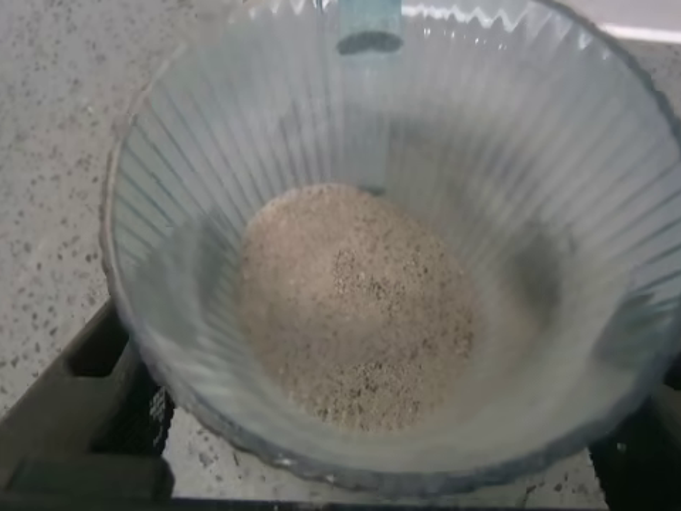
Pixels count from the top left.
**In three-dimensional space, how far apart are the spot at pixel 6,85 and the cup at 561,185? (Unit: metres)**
0.25 metres.

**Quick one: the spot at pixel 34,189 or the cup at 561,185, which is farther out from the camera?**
The spot at pixel 34,189.

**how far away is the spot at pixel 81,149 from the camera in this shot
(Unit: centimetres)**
20 centimetres.

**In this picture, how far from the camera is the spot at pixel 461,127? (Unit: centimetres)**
13 centimetres.

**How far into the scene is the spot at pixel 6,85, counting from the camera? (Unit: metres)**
0.22 metres.

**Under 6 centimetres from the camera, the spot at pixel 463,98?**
No.

